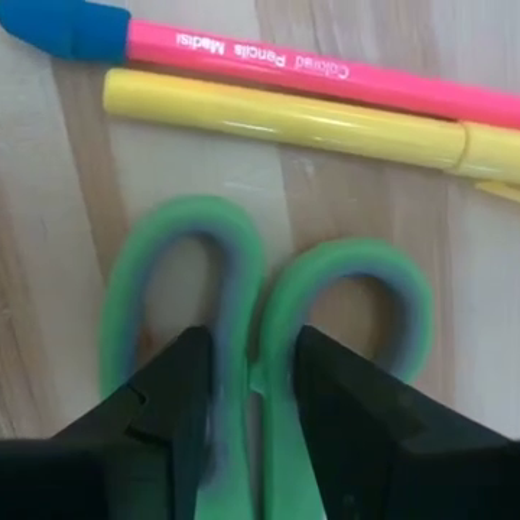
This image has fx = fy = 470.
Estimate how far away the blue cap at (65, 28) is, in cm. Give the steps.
Physical span ≈ 2.1 cm
Endpoints: (0, 22), (126, 35)
Apparent span = sqrt((126 - 0)^2 + (35 - 22)^2) = 127 px
Distance from the camera = focal length * physical span / apparent span = 470 * 2.1 / 127 = 7.8 cm
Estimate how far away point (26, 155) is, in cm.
8.4
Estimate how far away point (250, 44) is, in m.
0.085
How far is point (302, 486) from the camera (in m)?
0.101
